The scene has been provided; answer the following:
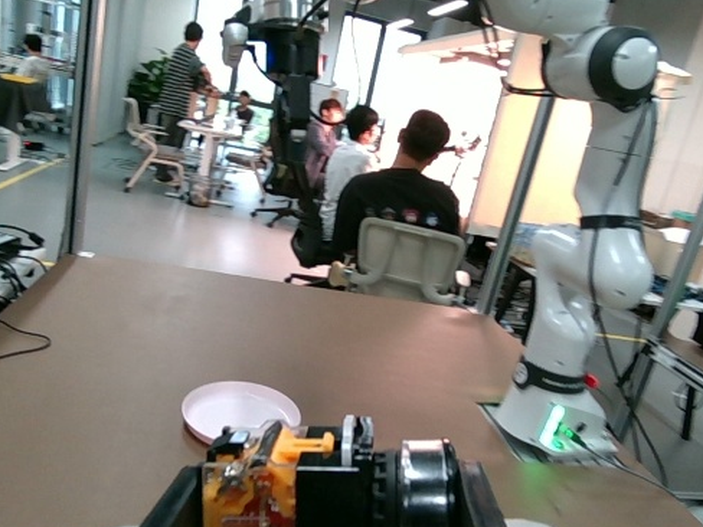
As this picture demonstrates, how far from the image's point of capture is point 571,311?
1.008 meters

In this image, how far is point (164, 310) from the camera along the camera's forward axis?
1.264 meters

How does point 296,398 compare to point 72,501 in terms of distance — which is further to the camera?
point 296,398

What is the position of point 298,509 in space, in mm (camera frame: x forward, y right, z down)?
(139, -13, 62)

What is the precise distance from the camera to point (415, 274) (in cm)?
249.1

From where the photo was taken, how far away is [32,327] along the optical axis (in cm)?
105.9

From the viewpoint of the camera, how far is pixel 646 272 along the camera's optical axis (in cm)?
91.3

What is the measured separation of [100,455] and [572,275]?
2.606ft

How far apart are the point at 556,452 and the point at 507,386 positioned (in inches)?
10.73

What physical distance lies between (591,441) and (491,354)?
43.0 cm

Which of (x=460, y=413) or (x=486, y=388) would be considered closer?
(x=460, y=413)

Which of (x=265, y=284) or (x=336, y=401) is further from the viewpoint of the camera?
(x=265, y=284)

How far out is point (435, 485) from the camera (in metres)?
0.140

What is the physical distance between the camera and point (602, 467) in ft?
3.221

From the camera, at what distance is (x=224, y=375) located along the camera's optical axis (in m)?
1.034

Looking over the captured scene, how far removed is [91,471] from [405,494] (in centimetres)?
71.2

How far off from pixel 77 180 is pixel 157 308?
15.56 inches

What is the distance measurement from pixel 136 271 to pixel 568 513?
3.775ft

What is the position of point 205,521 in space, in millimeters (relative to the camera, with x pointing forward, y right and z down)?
(139, -37, 65)

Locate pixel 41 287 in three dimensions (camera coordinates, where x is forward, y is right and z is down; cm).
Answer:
(124.2, -68.4, 5.3)

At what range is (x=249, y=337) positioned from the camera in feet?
3.969

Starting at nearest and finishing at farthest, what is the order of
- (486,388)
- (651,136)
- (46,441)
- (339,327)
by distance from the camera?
1. (46,441)
2. (651,136)
3. (486,388)
4. (339,327)

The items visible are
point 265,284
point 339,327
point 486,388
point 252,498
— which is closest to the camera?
point 252,498
